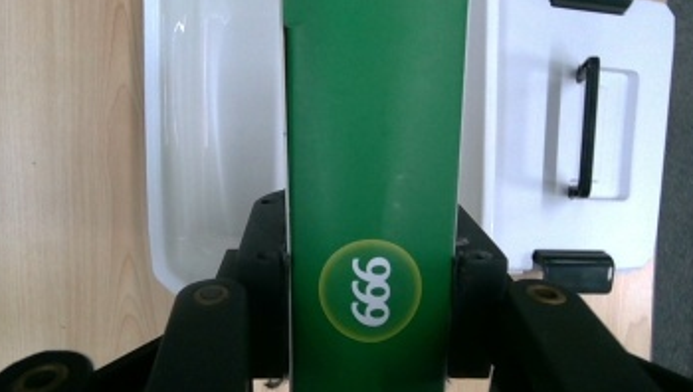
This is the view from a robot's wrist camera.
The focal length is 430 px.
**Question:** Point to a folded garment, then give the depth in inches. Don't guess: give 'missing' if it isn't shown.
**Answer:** missing

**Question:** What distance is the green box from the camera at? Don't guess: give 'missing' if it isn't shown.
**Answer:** 2.8 inches.

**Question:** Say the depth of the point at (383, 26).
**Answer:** 2.6 inches.

